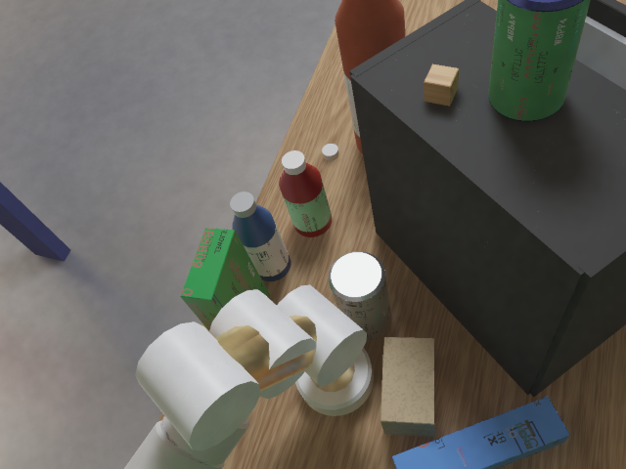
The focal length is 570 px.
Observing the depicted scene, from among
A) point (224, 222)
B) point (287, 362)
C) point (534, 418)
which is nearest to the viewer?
point (287, 362)

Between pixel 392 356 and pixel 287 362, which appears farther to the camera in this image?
pixel 392 356

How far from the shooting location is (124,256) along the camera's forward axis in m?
1.840

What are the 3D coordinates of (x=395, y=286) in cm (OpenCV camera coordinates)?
(11.2, 7.1, 77.6)

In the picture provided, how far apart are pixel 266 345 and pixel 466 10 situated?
1.315 feet

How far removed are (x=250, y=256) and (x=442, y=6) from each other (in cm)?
63.3

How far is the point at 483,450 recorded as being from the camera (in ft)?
2.014

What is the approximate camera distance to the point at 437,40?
0.585 meters

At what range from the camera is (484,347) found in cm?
70.5

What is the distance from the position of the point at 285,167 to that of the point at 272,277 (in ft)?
0.531

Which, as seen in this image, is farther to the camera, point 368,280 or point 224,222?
point 224,222

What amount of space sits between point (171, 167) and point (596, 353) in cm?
161.2

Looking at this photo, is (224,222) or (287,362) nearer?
(287,362)

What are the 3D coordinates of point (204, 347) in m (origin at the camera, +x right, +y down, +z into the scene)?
(-0.089, 0.093, 0.474)

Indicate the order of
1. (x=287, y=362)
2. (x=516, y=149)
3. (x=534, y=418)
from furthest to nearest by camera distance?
(x=534, y=418)
(x=287, y=362)
(x=516, y=149)

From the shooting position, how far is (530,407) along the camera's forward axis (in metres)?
0.629

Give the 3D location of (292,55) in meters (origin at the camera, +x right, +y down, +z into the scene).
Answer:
(-0.077, -0.692, 2.215)

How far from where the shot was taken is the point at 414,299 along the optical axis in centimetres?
76.1

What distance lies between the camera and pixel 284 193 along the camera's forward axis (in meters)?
0.768

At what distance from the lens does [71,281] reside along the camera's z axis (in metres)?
1.823

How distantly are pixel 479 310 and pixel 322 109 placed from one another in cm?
47.7

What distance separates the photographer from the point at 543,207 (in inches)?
18.12

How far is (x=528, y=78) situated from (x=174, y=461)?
45.2cm
